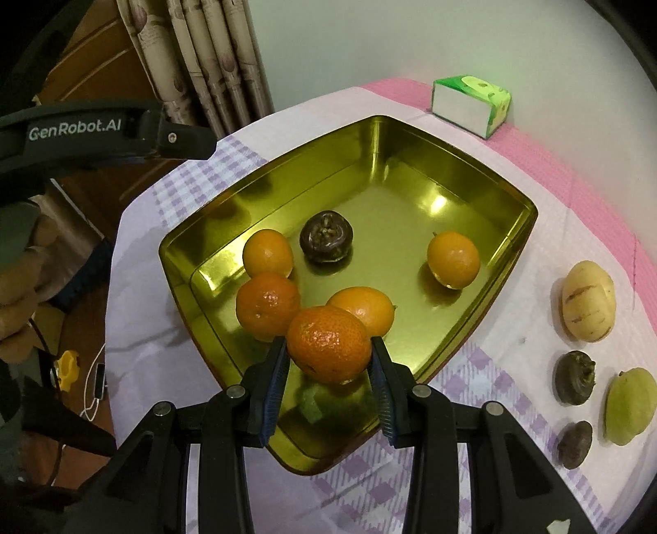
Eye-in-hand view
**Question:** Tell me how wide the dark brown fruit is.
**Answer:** Roughly 3.6 cm

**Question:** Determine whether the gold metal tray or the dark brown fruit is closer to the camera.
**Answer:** The gold metal tray

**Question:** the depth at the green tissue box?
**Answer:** Roughly 22.6 cm

